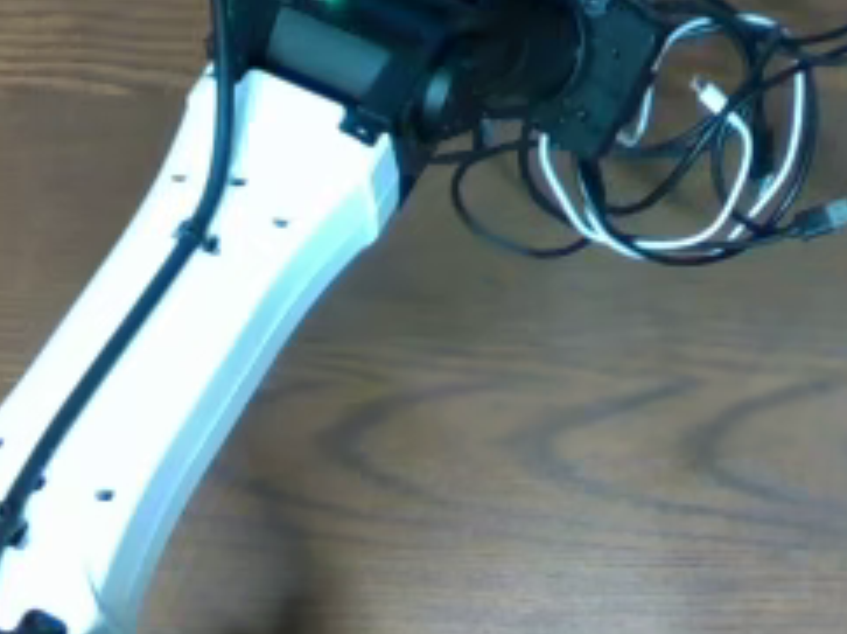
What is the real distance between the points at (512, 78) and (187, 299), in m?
0.194
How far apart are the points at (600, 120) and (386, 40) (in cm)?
17.8
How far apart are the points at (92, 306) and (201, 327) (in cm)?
3.2
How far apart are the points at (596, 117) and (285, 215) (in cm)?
21.8
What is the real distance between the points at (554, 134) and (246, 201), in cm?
22.3
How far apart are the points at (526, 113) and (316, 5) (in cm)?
18.6
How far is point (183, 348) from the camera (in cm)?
44.9
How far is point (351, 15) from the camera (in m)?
0.505
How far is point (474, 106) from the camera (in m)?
0.549
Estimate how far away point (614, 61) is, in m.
0.660
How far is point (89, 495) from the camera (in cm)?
42.7
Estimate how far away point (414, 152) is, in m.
0.526
